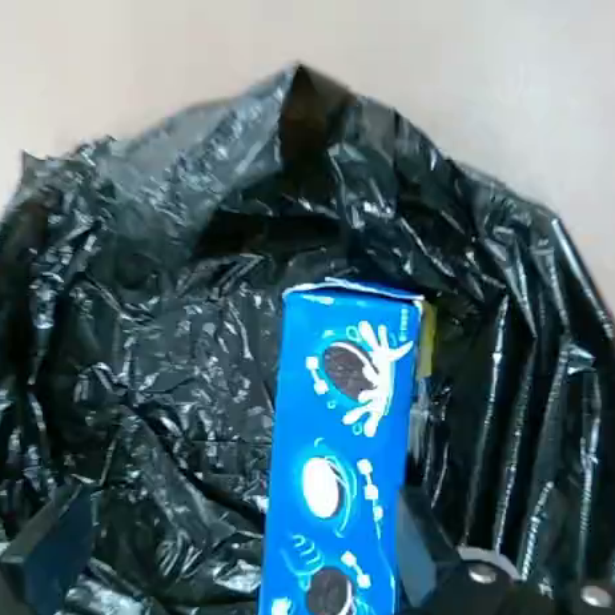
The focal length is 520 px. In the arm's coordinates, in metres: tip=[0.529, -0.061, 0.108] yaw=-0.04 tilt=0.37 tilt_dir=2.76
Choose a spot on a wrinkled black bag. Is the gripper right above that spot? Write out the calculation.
Wrinkled black bag: at (99, 345)
Spot straight below the gripper: (294, 458)
Offset right in the picture ≈ -0.142 m
Offset up in the picture ≈ 0.039 m
Picture right, in the arm's axes = (cos(yaw), sin(yaw)) = (cos(-0.04), sin(-0.04)) = (0.999, -0.040)
Picture up, in the arm's axes = (-sin(yaw), cos(yaw)) = (0.040, 0.999)
Move = offset right × picture right + offset up × picture up = -0.142 × (0.999, -0.040) + 0.039 × (0.040, 0.999) = (-0.140, 0.045) m
Target = tip + move = (0.529, -0.061) + (-0.140, 0.045) = (0.389, -0.016) m
Length of the move = √((-0.140)² + 0.045²) = 0.147 m
Lined up (within 0.02 m)? 0.147 ≥ 0.02, so no
